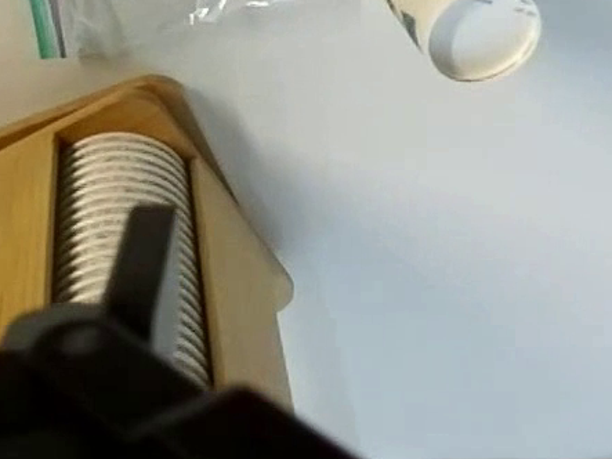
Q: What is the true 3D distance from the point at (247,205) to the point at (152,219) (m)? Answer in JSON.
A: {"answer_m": 0.576}
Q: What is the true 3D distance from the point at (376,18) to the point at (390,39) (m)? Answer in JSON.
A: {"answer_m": 0.019}
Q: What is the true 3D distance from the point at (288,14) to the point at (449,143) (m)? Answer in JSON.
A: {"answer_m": 0.162}
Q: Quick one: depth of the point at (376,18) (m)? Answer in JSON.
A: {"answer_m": 0.630}
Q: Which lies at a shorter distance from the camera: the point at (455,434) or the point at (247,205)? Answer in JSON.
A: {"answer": "point at (247,205)"}
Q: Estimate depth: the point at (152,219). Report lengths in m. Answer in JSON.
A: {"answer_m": 0.148}
